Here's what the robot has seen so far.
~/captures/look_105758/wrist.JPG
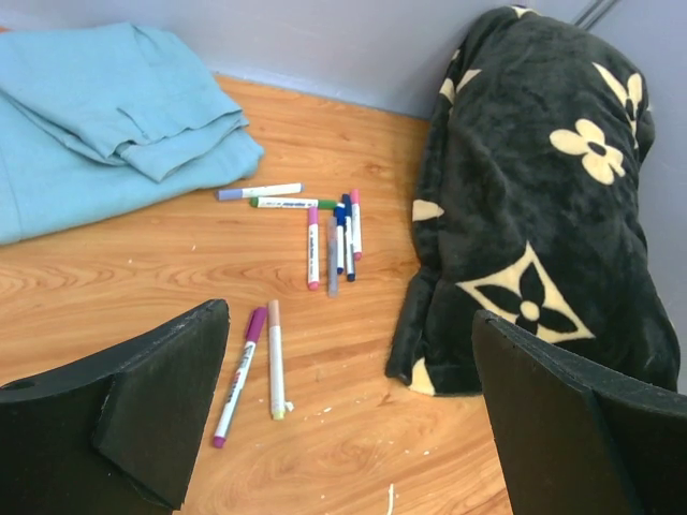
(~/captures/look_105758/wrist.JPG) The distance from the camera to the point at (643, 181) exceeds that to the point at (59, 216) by 39.0 cm.
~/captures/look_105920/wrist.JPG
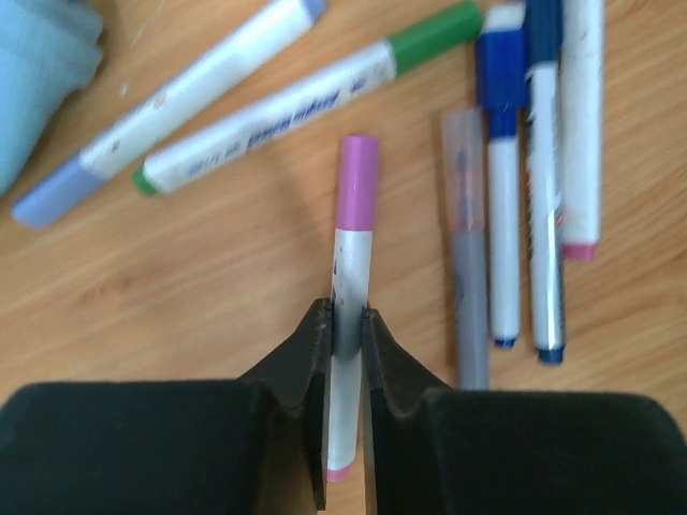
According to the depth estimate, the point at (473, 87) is 13.9 cm from the camera.
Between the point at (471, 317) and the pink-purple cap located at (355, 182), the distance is 6.1 cm.
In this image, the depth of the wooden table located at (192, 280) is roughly 15.2 cm.
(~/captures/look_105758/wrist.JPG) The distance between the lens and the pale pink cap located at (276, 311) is 44.4 cm.
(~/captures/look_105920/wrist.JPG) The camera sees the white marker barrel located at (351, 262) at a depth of 13.7 cm.
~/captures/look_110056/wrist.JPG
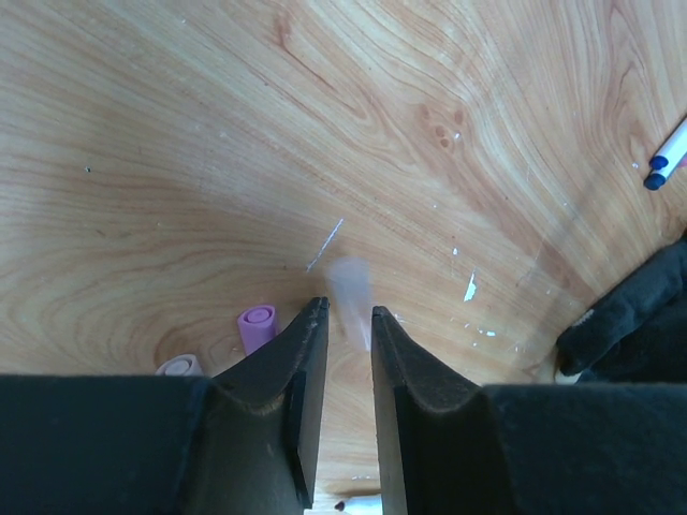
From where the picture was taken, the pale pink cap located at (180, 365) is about 12.4 cm away.
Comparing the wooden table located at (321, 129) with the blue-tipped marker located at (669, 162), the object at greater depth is the blue-tipped marker.
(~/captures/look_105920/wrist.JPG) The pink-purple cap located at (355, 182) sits 13.3 cm from the camera.
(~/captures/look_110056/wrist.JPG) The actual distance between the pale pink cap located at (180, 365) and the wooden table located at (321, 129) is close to 8.3 cm.
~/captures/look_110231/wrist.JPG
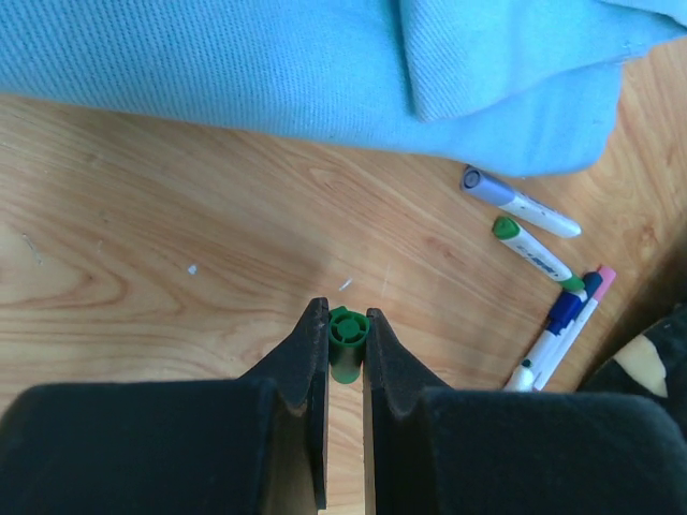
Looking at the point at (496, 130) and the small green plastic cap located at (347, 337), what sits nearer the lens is the small green plastic cap located at (347, 337).
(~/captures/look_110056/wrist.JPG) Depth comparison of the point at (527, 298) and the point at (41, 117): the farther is the point at (527, 298).
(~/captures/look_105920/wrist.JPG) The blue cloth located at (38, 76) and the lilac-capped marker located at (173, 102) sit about 3.5 cm from each other.
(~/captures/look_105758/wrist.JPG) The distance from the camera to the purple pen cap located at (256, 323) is 42.5 cm.
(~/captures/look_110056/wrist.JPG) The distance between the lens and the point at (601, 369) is 32.7 cm.
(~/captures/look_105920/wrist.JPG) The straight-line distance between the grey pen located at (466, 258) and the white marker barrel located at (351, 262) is 3.9 cm.
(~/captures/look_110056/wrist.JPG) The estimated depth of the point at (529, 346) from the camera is 26.8 cm.
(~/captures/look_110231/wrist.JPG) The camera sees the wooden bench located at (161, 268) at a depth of 12.8 cm.
